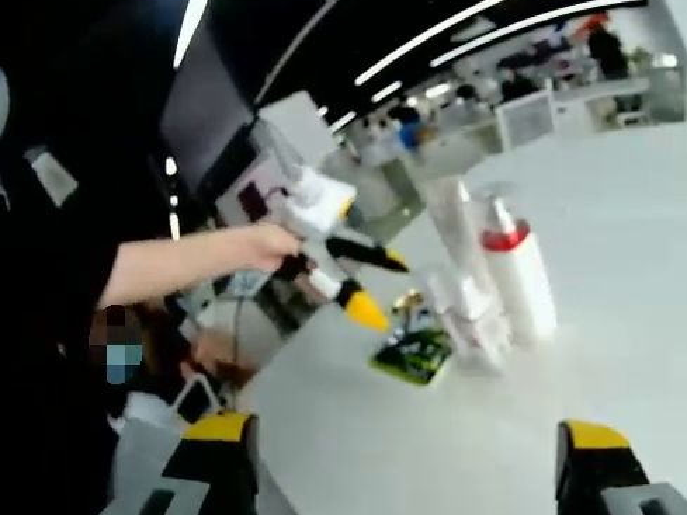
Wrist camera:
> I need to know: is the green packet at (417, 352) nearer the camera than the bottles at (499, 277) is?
No
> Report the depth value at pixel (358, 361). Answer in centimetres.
Around 41.0 cm.
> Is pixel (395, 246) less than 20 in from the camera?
No
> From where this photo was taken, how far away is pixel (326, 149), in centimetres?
It's roughly 453.8 cm from the lens.
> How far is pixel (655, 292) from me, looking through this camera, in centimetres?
About 17.7 cm from the camera.
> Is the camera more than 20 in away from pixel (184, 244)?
No
